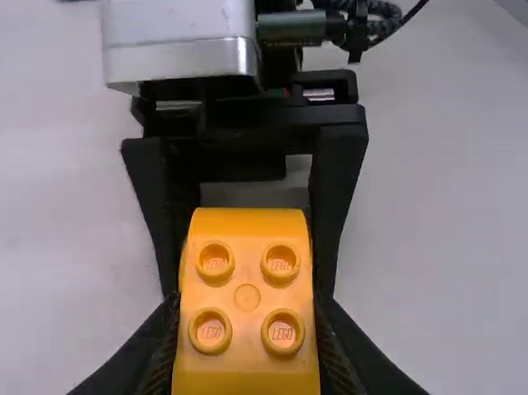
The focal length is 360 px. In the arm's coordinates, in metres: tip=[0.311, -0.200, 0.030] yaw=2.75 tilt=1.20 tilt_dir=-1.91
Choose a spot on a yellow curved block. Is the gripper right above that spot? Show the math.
Yellow curved block: pixel (247, 296)
Going straight down, the gripper lands at: (247, 309)
Error right in the image ≈ 0.002 m
Error up in the image ≈ -0.001 m
Image right, in the arm's axes = (cos(yaw), sin(yaw)) = (cos(2.75), sin(2.75)) = (-0.924, 0.382)
Image up, in the arm's axes = (-sin(yaw), cos(yaw)) = (-0.382, -0.924)
Move = error right · image right + error up · image up = 0.002 · (-0.924, 0.382) + (-0.001) · (-0.382, -0.924) = (-0.001, 0.002) m
Goal = tip + move = (0.311, -0.200) + (-0.001, 0.002) = (0.310, -0.198) m
Length of the move = √((-0.001)² + 0.002²) = 0.002 m
Lined up (within 0.02 m)? 0.002 < 0.02, so yes
